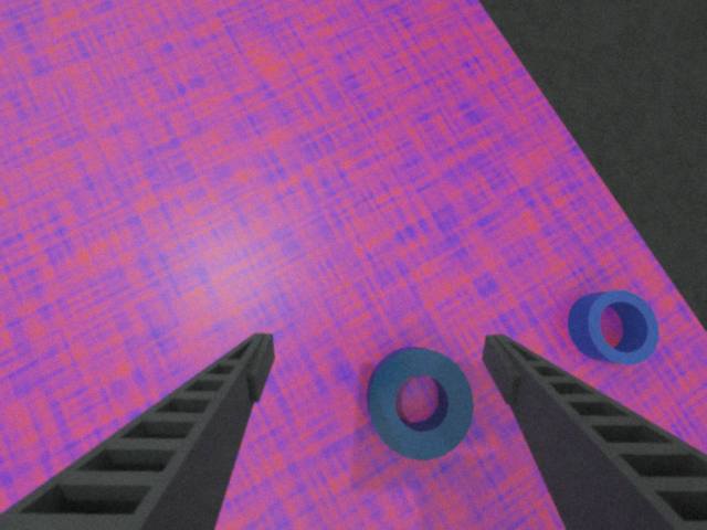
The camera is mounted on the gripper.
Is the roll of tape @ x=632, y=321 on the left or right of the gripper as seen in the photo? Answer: Right
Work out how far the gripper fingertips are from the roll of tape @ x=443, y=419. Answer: 12.1 centimeters
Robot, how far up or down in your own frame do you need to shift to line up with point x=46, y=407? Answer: 9.2 centimeters down
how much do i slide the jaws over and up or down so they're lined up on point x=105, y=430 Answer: 15.9 centimeters left and 10.4 centimeters down
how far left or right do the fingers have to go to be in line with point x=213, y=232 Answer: 10.5 centimeters left
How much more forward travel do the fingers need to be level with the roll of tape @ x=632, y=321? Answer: 10.7 centimeters
